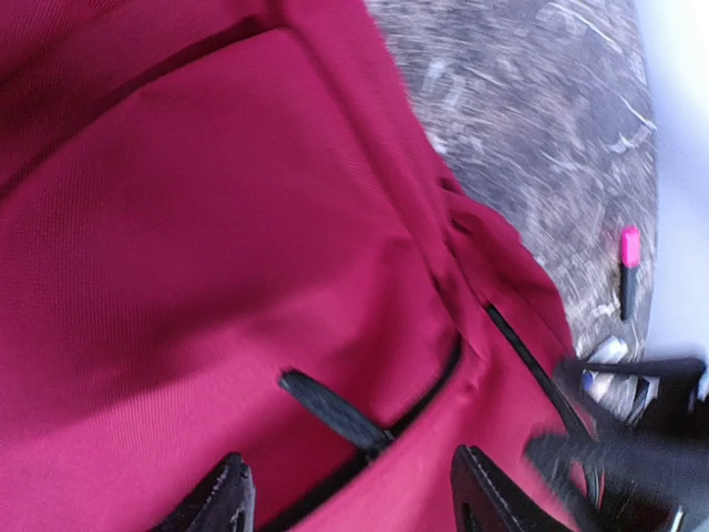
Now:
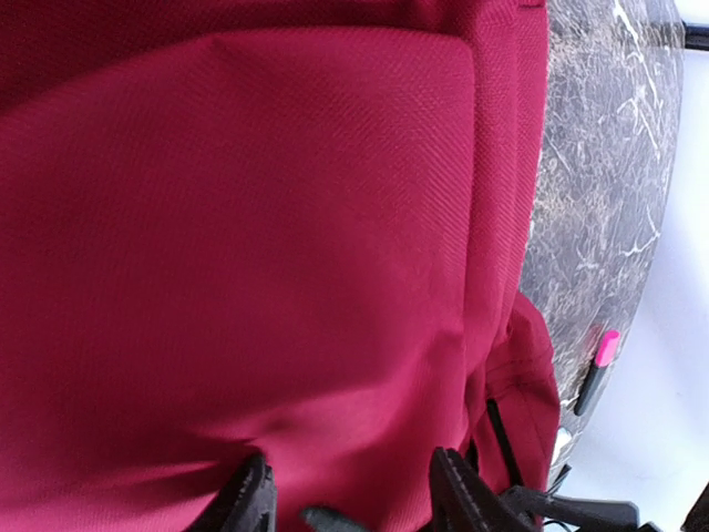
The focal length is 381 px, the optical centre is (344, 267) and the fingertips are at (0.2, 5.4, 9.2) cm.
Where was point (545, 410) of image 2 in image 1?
[546, 300]
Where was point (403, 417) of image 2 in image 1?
[375, 312]
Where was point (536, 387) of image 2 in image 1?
[528, 281]
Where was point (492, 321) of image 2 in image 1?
[430, 221]
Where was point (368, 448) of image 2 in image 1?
[353, 342]
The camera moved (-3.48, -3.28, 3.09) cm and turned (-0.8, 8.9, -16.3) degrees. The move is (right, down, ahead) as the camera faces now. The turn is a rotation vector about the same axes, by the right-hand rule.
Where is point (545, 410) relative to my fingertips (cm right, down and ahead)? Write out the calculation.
Match in image 1: (546, 300)
Lens distortion: too large to triangulate
Estimated depth ≈ 16.4 cm
Right of the camera ≈ 10.1 cm
Down from the camera ≈ 7.2 cm
From the fingertips = (right, down, depth) - fingertips = (10.1, 7.2, 16.4) - (0.2, 5.4, 9.2) = (9.9, 1.8, 7.2) cm
Would the fingertips close on that exact spot? no
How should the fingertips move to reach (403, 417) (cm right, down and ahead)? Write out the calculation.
Match in image 1: (375, 312)
Lens distortion: small
With the camera's turn undone = (375, 312) rotated by (0.8, -8.9, 16.3) degrees = (303, 305)
Disparity in y = 305 - 417 = -112 px
Pixels from centre = 305 - 267 = 38 px
Depth = (focal length · move down - pixels from centre · move ahead) / disparity = (381 · (-3.28) - 38 · 3.09) / (-112) = (-1249.68 - 117.42) / (-112) = -1367.1 / (-112) = 12.2 cm
Right of the camera ≈ 2.0 cm
Down from the camera ≈ 5.1 cm
From the fingertips = (right, down, depth) - fingertips = (2.0, 5.1, 12.2) - (0.2, 5.4, 9.2) = (1.8, -0.3, 3.0) cm
Would the fingertips close on that exact spot? no
